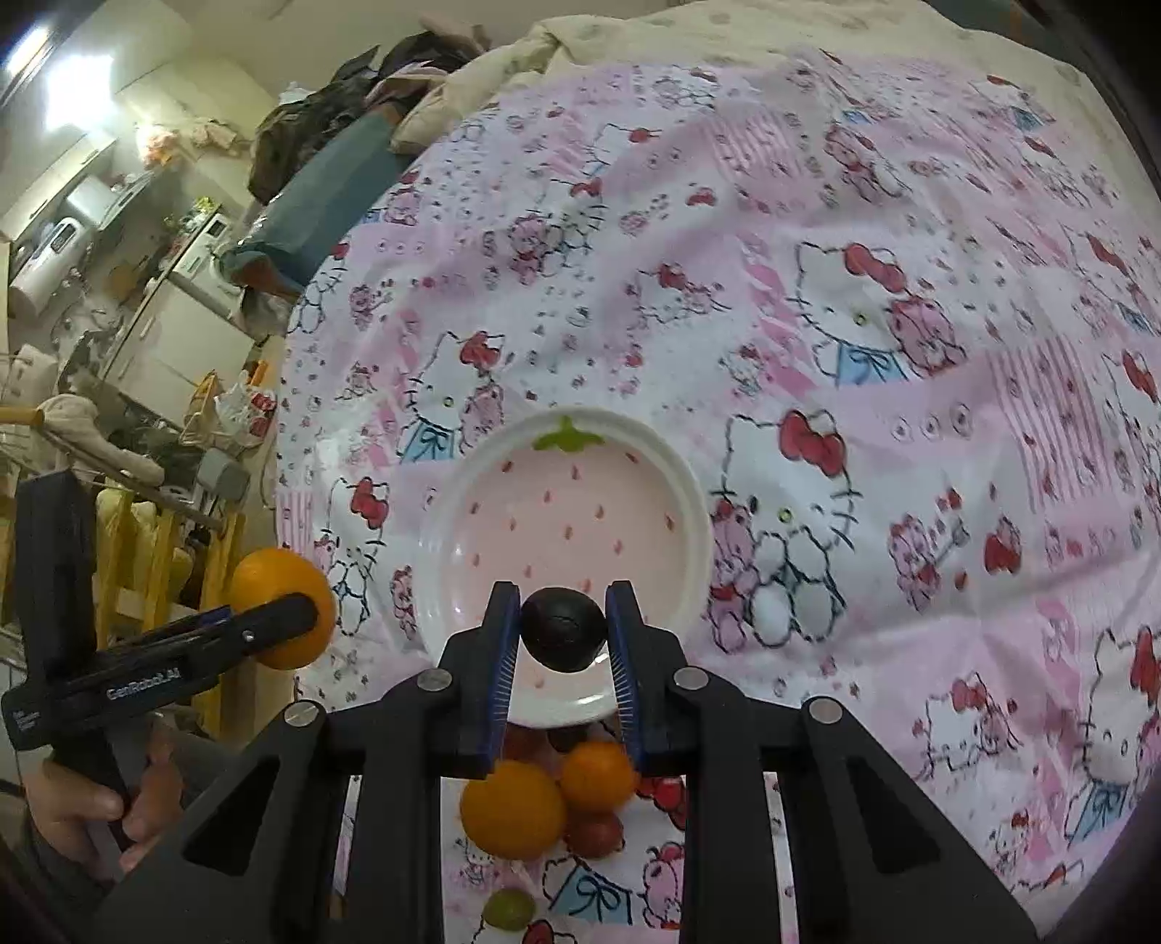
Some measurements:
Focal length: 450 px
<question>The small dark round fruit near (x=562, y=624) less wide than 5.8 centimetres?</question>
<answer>yep</answer>
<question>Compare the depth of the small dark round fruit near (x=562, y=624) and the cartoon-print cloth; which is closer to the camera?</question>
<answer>small dark round fruit</answer>
